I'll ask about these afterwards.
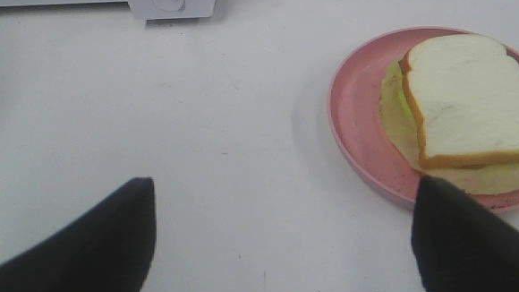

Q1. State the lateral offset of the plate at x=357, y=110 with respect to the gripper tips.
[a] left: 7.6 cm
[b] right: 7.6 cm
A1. b

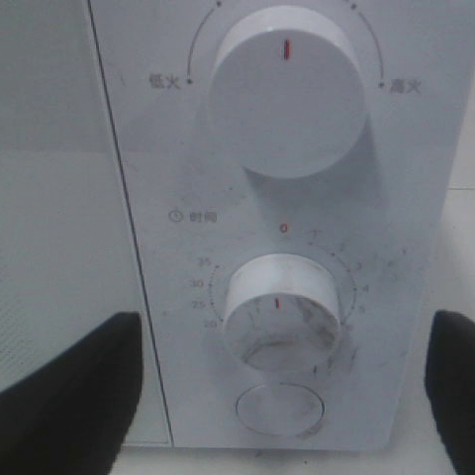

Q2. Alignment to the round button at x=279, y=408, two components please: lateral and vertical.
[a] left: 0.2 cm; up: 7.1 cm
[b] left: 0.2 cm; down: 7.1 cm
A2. b

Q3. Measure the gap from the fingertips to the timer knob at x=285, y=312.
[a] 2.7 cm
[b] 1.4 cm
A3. a

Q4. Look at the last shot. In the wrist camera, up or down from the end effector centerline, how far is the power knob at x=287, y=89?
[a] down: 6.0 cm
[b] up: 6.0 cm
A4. b

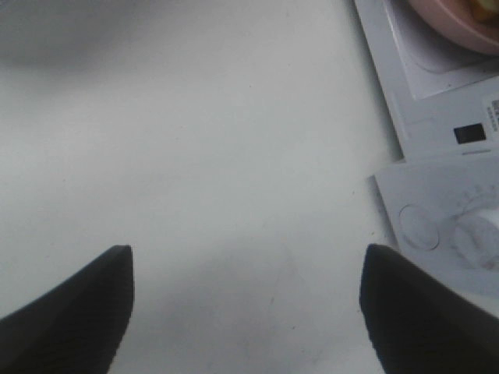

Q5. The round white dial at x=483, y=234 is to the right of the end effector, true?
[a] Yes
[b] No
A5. a

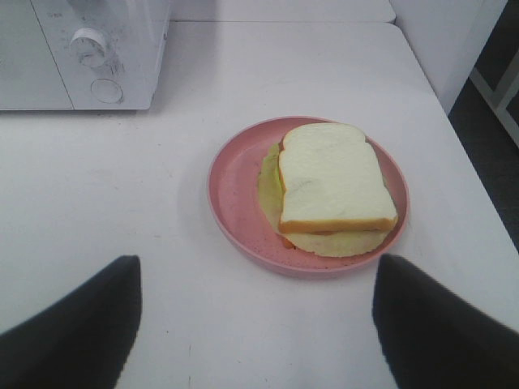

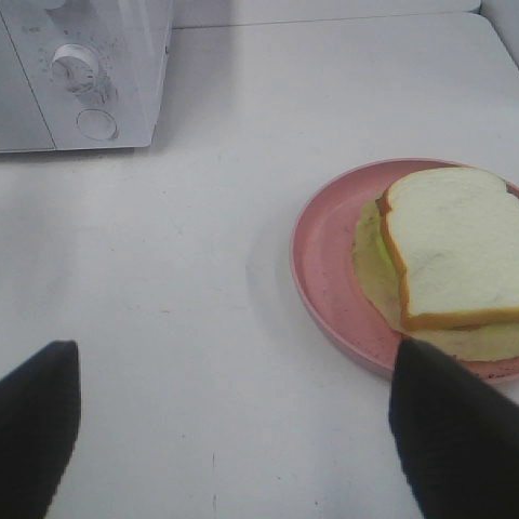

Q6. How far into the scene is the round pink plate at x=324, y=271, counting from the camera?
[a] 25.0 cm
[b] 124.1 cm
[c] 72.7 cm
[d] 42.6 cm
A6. d

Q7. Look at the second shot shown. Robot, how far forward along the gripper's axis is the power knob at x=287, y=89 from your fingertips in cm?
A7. 1.1 cm

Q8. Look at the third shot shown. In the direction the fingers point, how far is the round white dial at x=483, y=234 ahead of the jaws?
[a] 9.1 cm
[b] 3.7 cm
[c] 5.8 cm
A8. a

